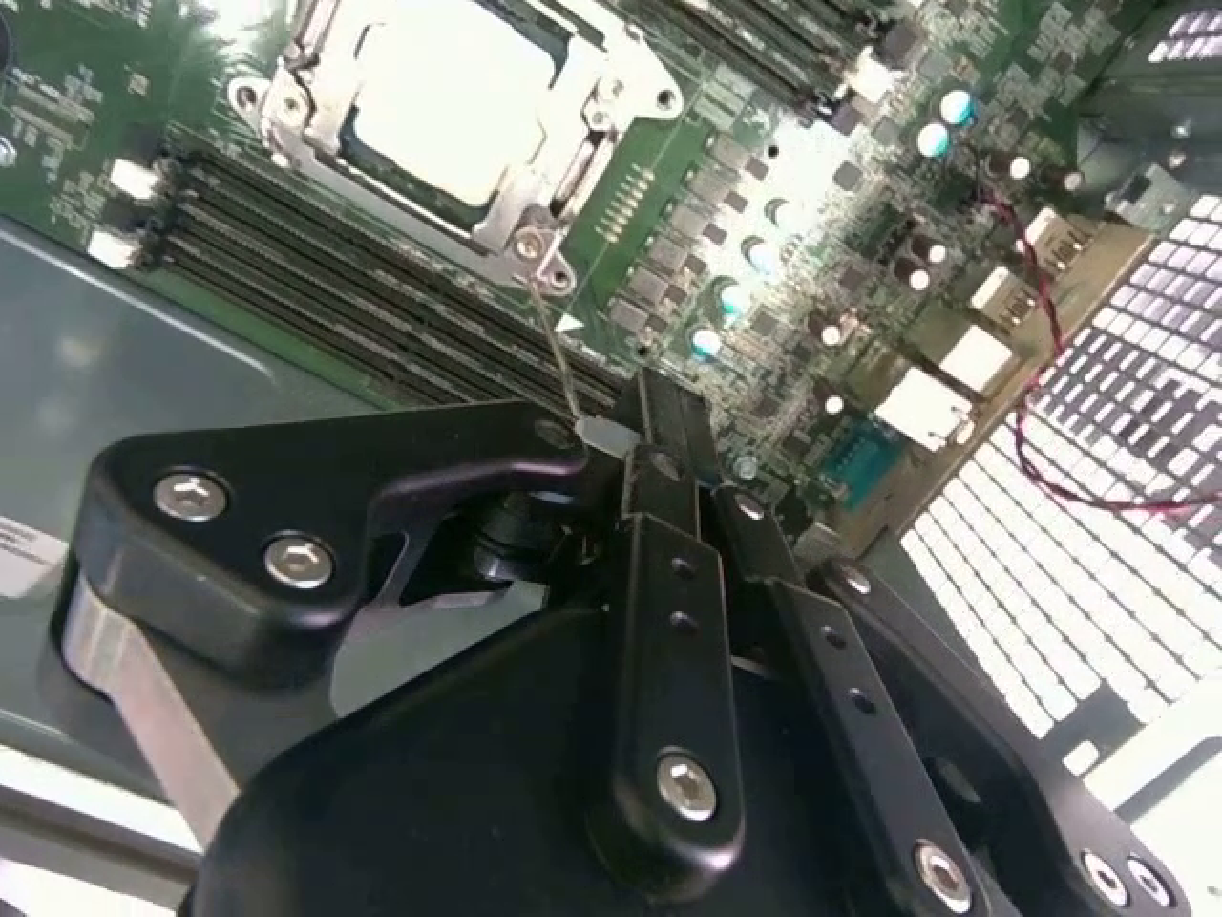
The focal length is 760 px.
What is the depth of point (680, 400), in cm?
15.7
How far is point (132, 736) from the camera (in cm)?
7.5
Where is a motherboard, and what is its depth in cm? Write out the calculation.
Location: (417, 195)
Opposite edges: (128, 276), (1117, 276)
Span in pixels = 1117 − 128 = 989 px
Physical span ≈ 27.0 cm
Distance = focal length × physical span / span in pixels = 760 × 27.0 / 989 = 20.7 cm
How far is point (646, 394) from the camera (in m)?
0.15
